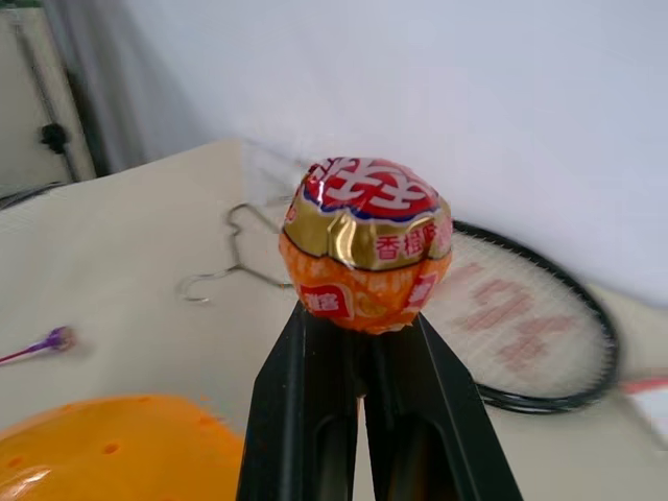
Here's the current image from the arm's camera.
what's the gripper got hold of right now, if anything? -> It's holding a round wrapped candy, with a gold, red and orange wrapper, between its black fingers.
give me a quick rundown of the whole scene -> A black gripper is in the foreground over a pale surface next to a white wall. Around it are a badminton-style racket with red marking on its strings, a bent wire hanger, a small purple item and a shiny orange object. The background is fairly blurry.
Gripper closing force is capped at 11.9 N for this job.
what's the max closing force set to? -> 11.9 N
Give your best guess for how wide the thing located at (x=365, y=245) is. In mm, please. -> approximately 28 millimetres
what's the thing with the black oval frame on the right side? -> a racket head
